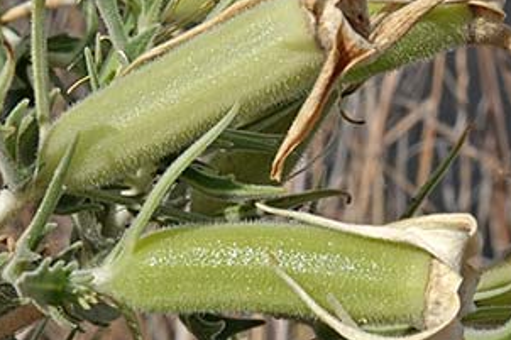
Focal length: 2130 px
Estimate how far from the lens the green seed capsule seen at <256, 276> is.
236 millimetres
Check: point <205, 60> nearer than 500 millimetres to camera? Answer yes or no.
yes
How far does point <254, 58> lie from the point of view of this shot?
241 millimetres
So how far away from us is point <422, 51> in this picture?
249 millimetres
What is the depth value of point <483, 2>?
248 millimetres
